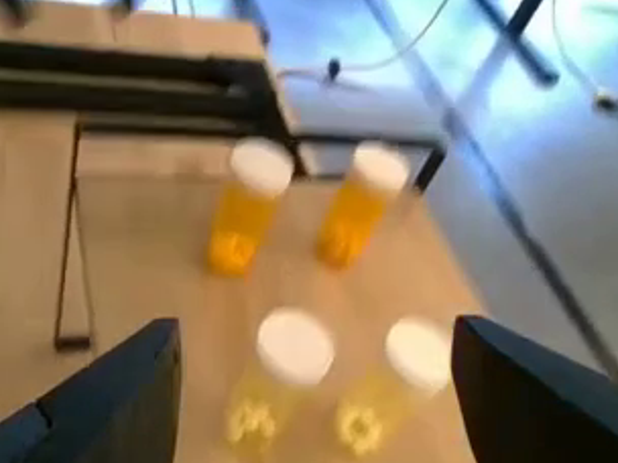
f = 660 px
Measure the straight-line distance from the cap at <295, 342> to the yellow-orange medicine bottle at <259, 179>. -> about 0.08 meters
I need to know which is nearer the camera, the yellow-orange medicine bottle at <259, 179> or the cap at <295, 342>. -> the cap
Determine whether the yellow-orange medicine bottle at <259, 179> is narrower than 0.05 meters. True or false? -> true
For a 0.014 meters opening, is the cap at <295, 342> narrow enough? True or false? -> false
